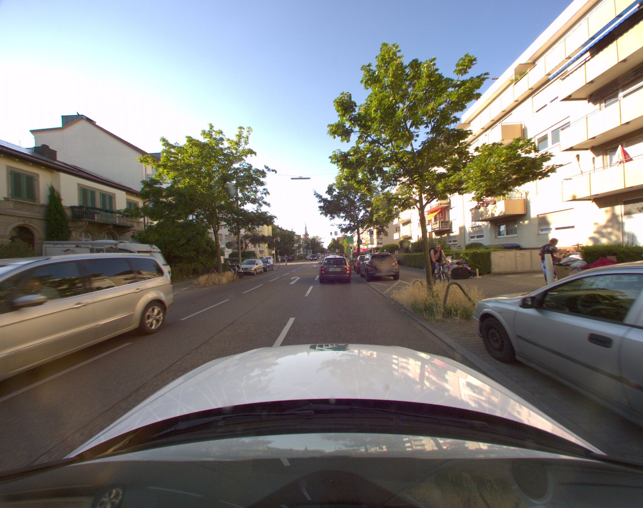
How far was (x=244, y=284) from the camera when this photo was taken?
14.0 meters

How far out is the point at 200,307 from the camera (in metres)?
7.60

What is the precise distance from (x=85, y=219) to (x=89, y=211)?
157 centimetres

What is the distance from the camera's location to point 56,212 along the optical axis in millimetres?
15674

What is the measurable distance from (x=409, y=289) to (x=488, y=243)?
1954 cm

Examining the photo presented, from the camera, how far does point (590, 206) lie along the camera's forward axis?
43.5ft

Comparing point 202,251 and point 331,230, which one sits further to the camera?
point 331,230

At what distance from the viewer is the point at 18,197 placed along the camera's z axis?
14491 mm

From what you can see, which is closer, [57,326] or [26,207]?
[57,326]

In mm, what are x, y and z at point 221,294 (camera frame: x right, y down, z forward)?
(-4476, 1785, 10318)

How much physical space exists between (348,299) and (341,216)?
19.5 metres

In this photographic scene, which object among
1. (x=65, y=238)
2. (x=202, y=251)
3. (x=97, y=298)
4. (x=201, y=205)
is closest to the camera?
(x=97, y=298)

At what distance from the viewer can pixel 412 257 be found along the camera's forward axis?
20.0m

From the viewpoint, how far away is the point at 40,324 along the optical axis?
3.18m

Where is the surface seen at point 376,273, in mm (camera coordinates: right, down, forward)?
(2694, 1132, 12931)

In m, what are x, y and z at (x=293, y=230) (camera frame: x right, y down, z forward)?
(-10.38, -6.89, 75.89)

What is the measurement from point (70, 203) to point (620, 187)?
103ft

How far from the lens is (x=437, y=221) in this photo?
28574mm

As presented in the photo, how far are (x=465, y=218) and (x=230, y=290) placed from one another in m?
24.3

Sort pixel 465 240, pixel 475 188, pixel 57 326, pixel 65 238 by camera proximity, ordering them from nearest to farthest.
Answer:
pixel 57 326, pixel 475 188, pixel 65 238, pixel 465 240

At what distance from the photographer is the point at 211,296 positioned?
10.1 metres

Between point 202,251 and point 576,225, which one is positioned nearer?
point 576,225

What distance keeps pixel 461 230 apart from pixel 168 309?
2796 cm
